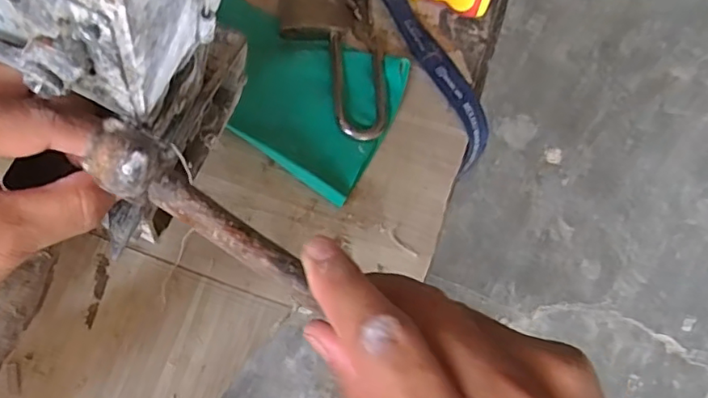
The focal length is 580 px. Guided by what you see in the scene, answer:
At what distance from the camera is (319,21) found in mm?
440

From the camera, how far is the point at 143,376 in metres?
0.34

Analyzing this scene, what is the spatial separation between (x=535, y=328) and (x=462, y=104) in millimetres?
572

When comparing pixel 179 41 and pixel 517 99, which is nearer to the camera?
pixel 179 41

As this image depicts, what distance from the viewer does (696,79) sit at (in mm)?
1128

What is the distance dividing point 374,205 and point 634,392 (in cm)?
69.2

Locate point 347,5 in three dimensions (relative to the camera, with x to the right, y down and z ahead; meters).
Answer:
(-0.008, -0.146, 0.455)

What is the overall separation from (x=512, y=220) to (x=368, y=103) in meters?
0.60

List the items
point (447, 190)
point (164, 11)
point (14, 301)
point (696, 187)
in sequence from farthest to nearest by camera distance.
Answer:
point (696, 187), point (447, 190), point (14, 301), point (164, 11)

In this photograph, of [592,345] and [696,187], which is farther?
[696,187]

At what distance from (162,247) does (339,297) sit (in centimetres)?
23.0

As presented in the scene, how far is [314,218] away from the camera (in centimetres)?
40.0

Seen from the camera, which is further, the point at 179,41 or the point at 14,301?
the point at 14,301

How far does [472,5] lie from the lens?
18.11 inches

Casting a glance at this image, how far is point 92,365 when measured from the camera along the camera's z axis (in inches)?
13.13

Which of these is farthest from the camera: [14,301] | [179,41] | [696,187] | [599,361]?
[696,187]

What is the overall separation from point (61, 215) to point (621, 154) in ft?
3.30

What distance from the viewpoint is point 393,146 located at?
0.43m

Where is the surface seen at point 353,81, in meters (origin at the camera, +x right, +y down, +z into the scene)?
(-0.003, -0.085, 0.436)

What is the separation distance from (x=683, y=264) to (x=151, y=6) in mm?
1040

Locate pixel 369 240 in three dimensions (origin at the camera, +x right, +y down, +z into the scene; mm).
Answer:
(9, 29, 399)

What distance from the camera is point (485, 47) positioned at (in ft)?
1.57

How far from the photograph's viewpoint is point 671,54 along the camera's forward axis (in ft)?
3.72
